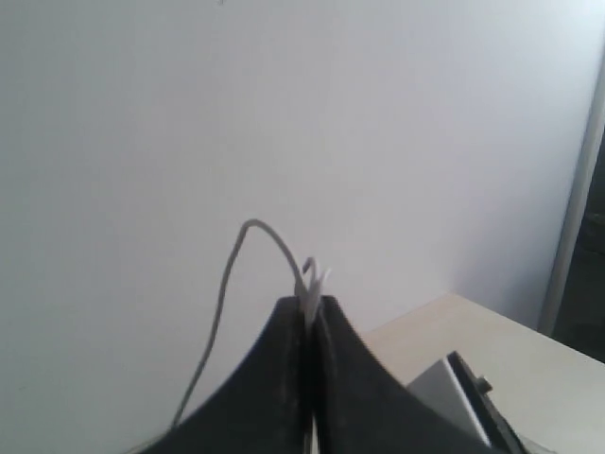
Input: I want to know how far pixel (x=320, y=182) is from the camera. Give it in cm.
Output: It's 67.4 centimeters away.
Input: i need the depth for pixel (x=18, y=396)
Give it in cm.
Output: That's 48.4 centimeters.
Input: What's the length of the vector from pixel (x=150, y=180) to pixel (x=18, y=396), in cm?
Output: It comes to 26.0 centimeters.
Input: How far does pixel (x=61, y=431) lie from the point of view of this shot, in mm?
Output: Estimated at 527 millimeters.
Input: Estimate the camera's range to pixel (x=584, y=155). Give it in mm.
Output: 1293 millimeters from the camera.
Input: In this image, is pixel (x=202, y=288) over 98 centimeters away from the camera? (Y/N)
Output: N
